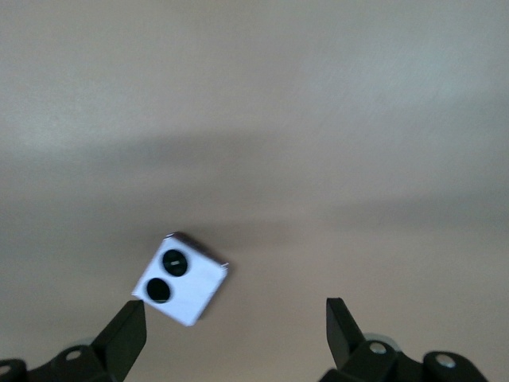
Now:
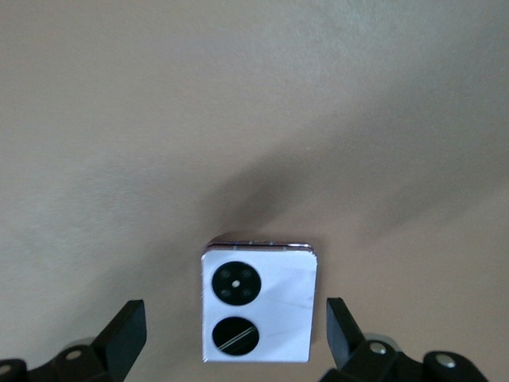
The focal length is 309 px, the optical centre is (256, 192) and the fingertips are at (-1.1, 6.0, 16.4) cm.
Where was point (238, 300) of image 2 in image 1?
[171, 272]
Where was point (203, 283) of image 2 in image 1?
[157, 252]
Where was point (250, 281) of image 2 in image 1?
[182, 266]
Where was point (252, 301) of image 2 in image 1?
[178, 277]
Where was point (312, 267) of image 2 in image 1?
[218, 278]
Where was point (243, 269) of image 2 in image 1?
[183, 257]
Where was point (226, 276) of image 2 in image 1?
[172, 256]
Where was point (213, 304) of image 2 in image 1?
[156, 266]
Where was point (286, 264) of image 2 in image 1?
[206, 269]
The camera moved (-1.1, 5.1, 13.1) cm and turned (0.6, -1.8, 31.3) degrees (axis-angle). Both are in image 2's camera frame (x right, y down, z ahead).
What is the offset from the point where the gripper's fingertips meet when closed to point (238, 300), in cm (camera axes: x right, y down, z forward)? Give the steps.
In image 1: (171, 272)
Lens distortion: small
Without the rotation = (171, 272) rotated by (-0.6, 1.8, -31.3) degrees = (235, 305)
Disparity in y = 305 − 300 = 5 px, too small to triangulate
Depth by eye ≈ 19.5 cm
Right of the camera = (x − centre x) × depth / focal length = (238 − 256) × 19.5 / 309 = -1.1 cm
Down from the camera = (y − centre y) × depth / focal length = (300 − 192) × 19.5 / 309 = 6.8 cm
Offset = (right, down, depth) − fingertips = (-1.1, 6.8, 19.5) − (-1.1, 6.0, 16.4) = (0.0, 0.8, 3.1) cm
Would closing now pinch that exact spot? no
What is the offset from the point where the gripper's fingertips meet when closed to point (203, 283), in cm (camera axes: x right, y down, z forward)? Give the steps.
In image 1: (157, 252)
Lens distortion: small
Without the rotation = (157, 252) rotated by (-0.6, 1.8, -31.3) degrees = (213, 295)
Disparity in y = 295 − 283 = 12 px
Pixels from centre = 295 − 192 = 103 px
Depth = (focal length × move down − pixels from centre × move ahead) / disparity = (309 × 5.1 − 103 × 13.1) / 12 = (1575.9 − 1349.3) / 12 = 226.6 / 12 = 18.9 cm
Right of the camera = (x − centre x) × depth / focal length = (203 − 256) × 18.9 / 309 = -3.2 cm
Down from the camera = (y − centre y) × depth / focal length = (283 − 192) × 18.9 / 309 = 5.6 cm
Offset = (right, down, depth) − fingertips = (-3.2, 5.6, 18.9) − (-1.1, 6.0, 16.4) = (-2.1, -0.4, 2.5) cm
Would closing now pinch that exact spot? no
